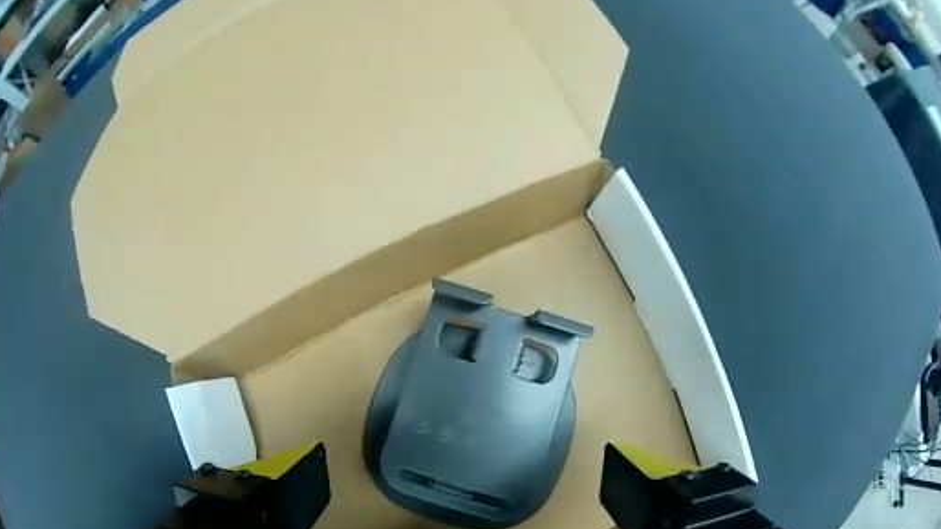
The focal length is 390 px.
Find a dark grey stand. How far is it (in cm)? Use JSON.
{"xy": [469, 431], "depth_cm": 13.5}
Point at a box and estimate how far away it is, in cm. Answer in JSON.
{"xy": [339, 141], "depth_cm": 12.6}
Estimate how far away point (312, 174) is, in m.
0.126
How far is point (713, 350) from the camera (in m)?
0.123
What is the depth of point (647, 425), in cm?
15.5
